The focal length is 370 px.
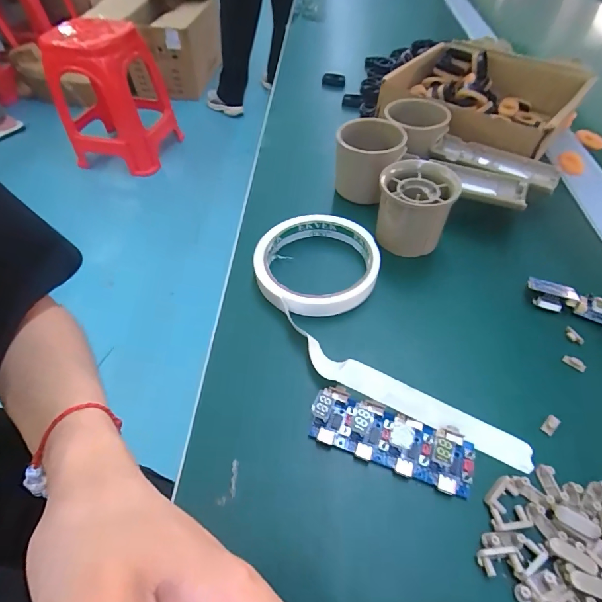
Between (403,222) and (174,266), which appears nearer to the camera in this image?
(403,222)

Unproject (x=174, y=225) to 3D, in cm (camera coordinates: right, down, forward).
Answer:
(-59.6, -35.3, 174.0)

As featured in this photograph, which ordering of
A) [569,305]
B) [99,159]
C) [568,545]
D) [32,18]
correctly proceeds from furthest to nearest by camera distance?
1. [32,18]
2. [99,159]
3. [569,305]
4. [568,545]

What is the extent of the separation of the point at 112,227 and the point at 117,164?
32.9 cm

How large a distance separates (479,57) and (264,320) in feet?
1.270

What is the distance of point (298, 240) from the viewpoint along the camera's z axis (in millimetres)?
311

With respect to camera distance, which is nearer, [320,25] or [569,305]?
[569,305]

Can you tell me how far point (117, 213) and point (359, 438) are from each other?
185.0 centimetres

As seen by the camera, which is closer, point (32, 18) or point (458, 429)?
point (458, 429)

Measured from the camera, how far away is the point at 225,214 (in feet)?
5.986

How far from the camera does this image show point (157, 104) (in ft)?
4.989

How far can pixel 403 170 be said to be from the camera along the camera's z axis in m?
0.288

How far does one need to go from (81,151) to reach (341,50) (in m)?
1.187

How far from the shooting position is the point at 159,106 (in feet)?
5.004

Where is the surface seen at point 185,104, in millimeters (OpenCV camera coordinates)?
(-574, -978, 1839)

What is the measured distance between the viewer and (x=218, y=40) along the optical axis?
1.633m

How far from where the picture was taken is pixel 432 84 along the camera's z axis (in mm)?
401

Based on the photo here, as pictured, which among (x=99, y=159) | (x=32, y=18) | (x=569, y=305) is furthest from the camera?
(x=32, y=18)

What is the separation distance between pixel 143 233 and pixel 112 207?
0.174 metres

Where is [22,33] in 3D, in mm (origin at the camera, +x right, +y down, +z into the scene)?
(-1338, -1284, 1775)

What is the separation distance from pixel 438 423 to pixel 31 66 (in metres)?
2.208

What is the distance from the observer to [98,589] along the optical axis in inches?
4.46

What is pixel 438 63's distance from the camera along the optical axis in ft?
1.328
